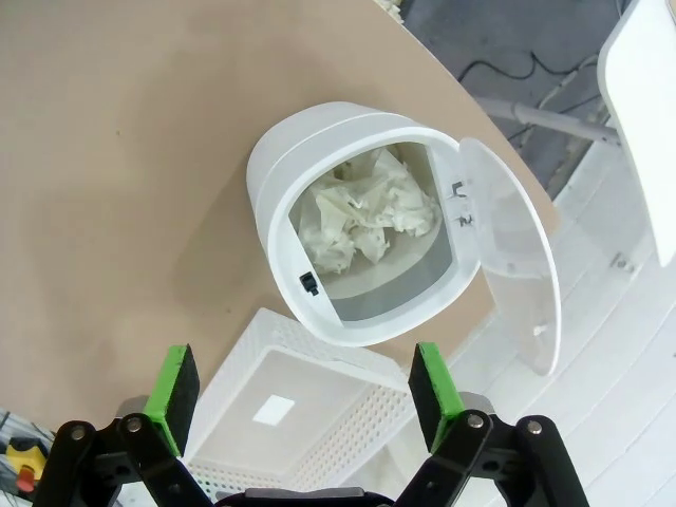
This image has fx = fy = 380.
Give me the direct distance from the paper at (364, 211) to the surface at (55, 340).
Around 0.334 m

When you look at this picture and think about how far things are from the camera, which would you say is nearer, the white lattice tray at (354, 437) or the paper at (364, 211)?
The paper

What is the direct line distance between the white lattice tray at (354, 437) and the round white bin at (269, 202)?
Around 0.362 m

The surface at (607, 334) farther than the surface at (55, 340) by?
Around 0.798 m

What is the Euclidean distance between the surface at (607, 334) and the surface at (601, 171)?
Around 0.757 m

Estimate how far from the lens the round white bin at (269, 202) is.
Around 0.198 m

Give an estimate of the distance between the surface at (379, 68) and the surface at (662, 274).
Around 1.360 m

